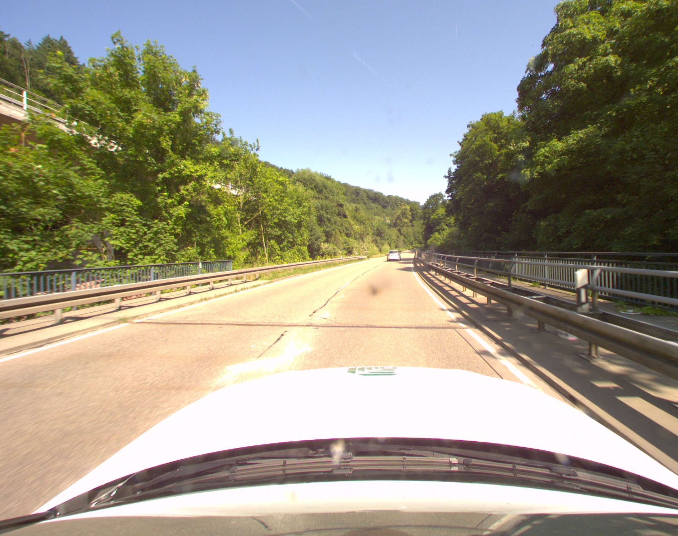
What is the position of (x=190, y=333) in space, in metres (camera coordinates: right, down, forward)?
(-2.72, 1.18, 6.10)

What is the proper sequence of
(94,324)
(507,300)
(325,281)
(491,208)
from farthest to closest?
1. (491,208)
2. (325,281)
3. (94,324)
4. (507,300)

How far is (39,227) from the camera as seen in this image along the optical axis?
10.5 metres

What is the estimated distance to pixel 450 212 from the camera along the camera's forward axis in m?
41.1

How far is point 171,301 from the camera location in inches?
368

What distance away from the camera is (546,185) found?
1855 centimetres

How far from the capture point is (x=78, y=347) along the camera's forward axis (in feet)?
17.5

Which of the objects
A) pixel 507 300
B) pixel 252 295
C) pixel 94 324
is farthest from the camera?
pixel 252 295

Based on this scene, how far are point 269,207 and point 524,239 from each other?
1960cm

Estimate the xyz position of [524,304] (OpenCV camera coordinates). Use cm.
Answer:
(322, 62, 509)

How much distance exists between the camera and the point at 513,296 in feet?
17.4

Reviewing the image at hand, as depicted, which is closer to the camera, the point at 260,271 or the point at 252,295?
the point at 252,295

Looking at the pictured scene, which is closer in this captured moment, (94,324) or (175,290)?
(94,324)

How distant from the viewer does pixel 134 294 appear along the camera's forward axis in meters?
8.19

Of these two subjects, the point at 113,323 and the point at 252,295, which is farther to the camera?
the point at 252,295

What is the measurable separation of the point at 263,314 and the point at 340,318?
1.92 m

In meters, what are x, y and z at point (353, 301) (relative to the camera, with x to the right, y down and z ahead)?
(0.47, 0.99, 9.36)

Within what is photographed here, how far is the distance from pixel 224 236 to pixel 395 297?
11251mm

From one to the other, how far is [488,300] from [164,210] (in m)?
12.3

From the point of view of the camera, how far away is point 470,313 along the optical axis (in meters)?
6.77

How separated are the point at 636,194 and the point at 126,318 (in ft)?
56.7

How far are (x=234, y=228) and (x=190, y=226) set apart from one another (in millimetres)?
3679

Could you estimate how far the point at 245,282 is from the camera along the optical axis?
14379 millimetres
